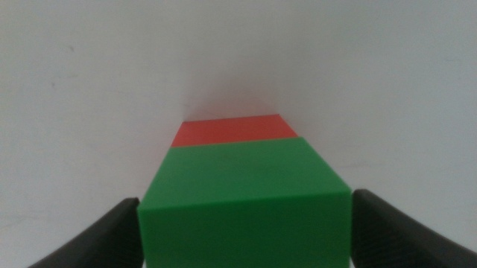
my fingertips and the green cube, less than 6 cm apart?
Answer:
Yes.
